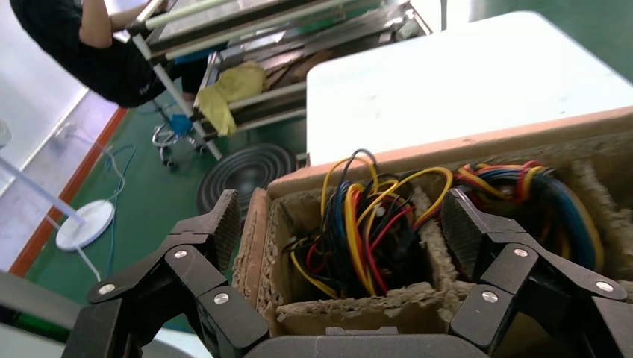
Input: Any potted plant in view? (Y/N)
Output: N.
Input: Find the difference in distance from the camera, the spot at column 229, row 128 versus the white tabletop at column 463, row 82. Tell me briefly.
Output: About 0.70 meters further away.
